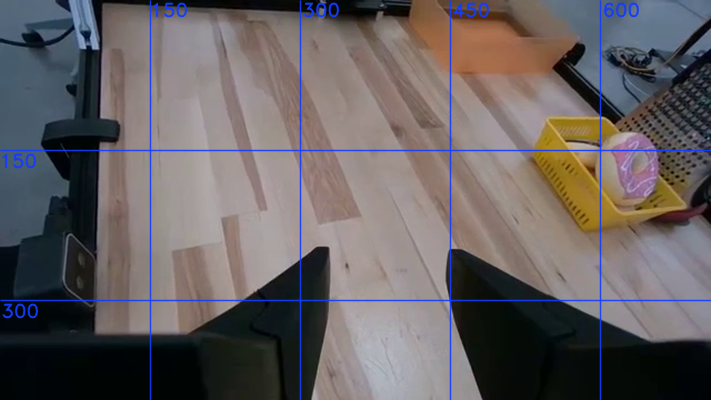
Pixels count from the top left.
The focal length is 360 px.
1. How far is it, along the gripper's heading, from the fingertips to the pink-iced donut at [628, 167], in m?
roughly 0.282 metres
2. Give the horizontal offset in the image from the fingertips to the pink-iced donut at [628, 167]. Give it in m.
0.285 metres right
